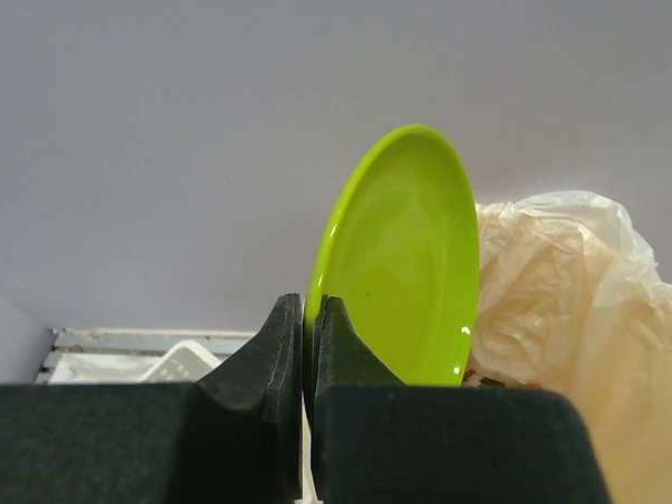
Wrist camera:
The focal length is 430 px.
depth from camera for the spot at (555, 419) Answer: Approx. 0.032 meters
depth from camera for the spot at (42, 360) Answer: Approx. 0.586 meters
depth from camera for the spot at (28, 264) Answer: Approx. 0.477 meters
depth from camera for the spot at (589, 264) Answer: Approx. 0.293 meters
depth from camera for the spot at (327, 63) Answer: Approx. 0.257 meters
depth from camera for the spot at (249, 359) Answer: Approx. 0.089 meters
